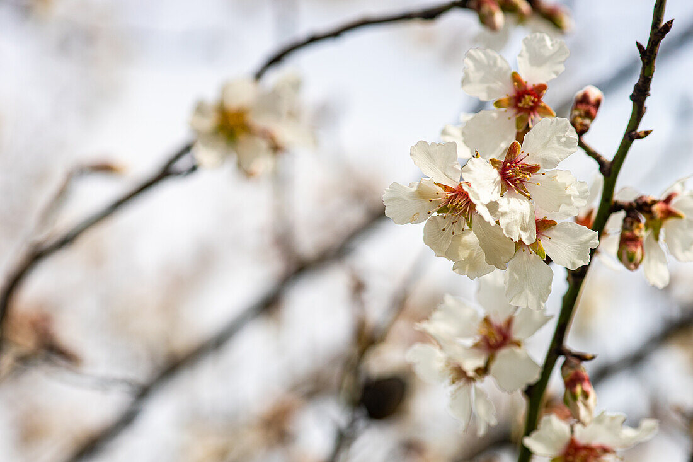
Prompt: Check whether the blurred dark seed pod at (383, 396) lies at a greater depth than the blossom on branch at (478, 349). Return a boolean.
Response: True

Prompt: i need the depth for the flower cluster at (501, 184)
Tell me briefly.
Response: It's roughly 21.3 cm from the lens.

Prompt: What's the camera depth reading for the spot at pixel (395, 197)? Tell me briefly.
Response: The depth is 22.0 cm.

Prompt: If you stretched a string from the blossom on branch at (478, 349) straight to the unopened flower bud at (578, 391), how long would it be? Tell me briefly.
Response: I'd say 4.2 cm.

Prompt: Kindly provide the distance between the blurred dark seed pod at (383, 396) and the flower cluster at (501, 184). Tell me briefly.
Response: Best guess: 20.2 cm.

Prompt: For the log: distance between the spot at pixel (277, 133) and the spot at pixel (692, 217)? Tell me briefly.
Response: Just about 22.9 cm.

